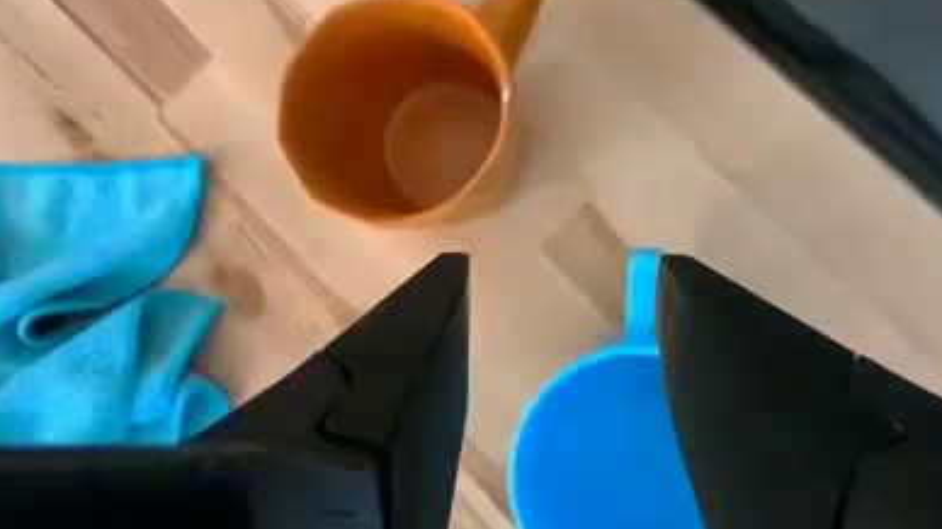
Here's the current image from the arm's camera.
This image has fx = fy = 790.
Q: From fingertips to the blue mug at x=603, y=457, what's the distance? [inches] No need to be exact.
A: Around 7 in, I'd say.
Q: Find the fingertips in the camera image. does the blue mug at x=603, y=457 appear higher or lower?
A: In the camera image, the blue mug at x=603, y=457 appears lower than the fingertips.
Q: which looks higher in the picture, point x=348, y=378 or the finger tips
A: The finger tips are higher in the picture.
